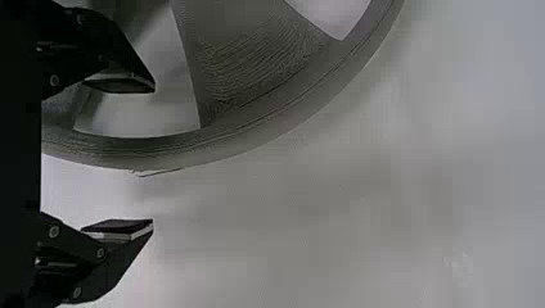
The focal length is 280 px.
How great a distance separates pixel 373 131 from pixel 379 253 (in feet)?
0.25

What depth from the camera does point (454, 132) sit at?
0.17 m

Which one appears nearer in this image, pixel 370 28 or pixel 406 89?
pixel 370 28

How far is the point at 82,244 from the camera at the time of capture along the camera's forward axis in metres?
0.10

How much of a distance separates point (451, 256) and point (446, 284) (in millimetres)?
17

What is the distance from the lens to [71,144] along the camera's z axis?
0.425 ft

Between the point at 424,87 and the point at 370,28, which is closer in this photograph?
the point at 370,28

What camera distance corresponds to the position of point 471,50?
0.567 ft

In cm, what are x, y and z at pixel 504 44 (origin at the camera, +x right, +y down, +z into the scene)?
(14.5, -7.1, 17.2)

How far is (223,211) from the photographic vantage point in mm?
174

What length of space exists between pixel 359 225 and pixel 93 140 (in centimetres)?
15.2

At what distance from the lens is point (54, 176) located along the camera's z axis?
7.09 inches

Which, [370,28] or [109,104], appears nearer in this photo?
[370,28]

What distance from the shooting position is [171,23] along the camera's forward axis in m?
0.18

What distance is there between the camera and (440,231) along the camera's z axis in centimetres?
16.8

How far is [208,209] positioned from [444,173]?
0.15m

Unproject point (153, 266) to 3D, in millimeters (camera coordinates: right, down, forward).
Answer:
(-76, 70, 175)

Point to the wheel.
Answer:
(251, 131)
